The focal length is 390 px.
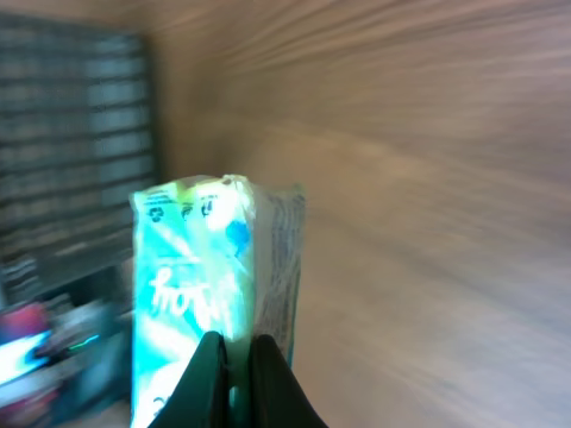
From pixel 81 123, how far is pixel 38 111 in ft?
0.17

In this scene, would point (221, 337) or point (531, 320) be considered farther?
point (531, 320)

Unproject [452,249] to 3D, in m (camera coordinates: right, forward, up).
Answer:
(0.113, 0.274, -0.024)

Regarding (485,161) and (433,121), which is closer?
(485,161)

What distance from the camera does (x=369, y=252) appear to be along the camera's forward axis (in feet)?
1.09

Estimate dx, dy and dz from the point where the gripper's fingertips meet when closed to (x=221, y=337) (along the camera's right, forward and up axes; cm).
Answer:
(-0.6, -0.5, 0.6)

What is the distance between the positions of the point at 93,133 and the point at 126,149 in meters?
0.05

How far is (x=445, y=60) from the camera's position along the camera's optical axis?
0.25 m

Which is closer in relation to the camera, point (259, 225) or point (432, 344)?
point (259, 225)

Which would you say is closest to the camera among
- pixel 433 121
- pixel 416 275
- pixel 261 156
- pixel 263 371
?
pixel 263 371

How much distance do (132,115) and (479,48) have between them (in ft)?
1.49

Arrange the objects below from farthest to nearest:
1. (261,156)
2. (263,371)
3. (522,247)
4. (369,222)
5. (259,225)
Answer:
(261,156)
(369,222)
(522,247)
(259,225)
(263,371)

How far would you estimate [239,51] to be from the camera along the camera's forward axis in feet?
1.37

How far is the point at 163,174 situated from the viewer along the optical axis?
0.61m

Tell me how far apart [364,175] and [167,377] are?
9.56 inches

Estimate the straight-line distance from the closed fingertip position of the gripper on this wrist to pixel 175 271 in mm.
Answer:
31

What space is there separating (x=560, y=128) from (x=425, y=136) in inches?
3.02

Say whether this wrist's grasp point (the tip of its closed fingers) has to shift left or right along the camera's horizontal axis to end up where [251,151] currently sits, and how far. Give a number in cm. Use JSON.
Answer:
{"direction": "left", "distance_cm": 3.0}

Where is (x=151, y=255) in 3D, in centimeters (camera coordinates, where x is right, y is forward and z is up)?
(-3.9, 11.0, -1.2)

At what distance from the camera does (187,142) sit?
0.56 m

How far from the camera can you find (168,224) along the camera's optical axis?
4.15 inches

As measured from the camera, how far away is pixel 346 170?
1.091ft

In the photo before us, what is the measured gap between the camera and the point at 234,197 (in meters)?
0.10

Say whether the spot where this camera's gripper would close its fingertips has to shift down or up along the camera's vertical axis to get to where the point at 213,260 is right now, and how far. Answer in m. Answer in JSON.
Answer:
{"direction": "up", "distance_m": 0.022}

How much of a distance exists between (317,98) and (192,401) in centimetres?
31.5

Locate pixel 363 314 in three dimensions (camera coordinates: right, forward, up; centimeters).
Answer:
(6.8, 35.2, -9.0)

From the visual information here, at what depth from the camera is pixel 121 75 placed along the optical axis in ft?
1.68
